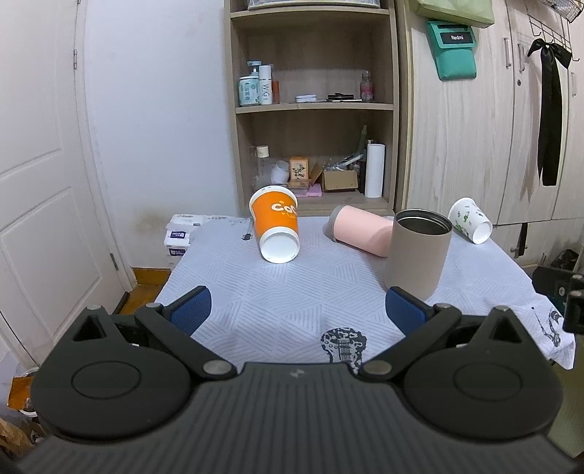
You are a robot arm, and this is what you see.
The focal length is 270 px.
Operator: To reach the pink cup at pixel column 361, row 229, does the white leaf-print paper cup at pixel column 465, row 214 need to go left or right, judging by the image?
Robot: left
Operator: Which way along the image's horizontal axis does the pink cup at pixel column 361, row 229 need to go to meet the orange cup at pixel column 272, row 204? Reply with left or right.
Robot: left
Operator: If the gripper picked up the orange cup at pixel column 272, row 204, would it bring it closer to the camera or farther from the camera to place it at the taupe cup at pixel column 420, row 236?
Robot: closer
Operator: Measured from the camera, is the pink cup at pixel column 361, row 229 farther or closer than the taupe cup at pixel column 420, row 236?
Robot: farther
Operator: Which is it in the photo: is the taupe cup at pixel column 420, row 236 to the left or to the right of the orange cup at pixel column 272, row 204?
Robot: right
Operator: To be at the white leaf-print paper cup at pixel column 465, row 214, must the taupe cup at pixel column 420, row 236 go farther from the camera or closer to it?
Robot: farther
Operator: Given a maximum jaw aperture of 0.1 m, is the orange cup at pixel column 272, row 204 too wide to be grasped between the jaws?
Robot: no
